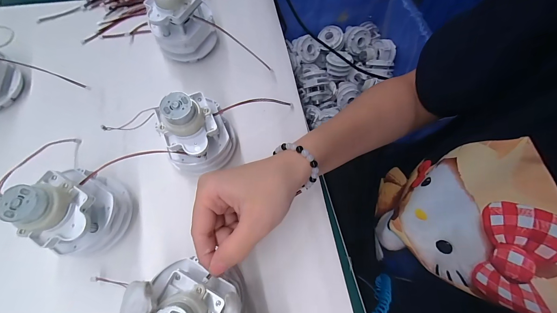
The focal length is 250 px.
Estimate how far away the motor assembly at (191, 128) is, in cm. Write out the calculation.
Endpoints: (196, 92), (196, 175)
Actual span: about 7.3 cm
Span in pixels = 175 - 92 = 83 px
Depth = focal length * actual span / span in pixels = 250 * 7.3 / 83 = 22.0 cm
